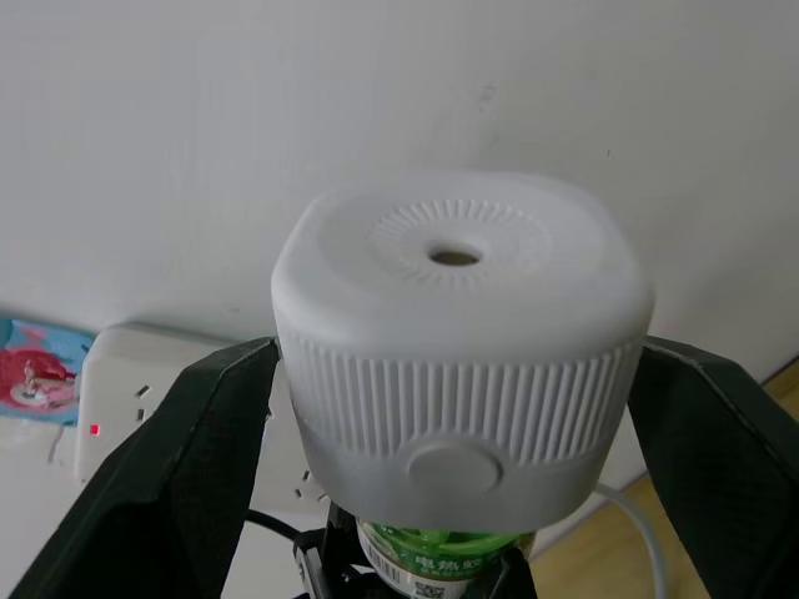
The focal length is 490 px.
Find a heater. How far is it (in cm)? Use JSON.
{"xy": [461, 338], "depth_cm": 6.2}
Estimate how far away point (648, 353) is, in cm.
8.2
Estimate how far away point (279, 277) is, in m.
0.073
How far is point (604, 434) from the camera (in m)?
0.074
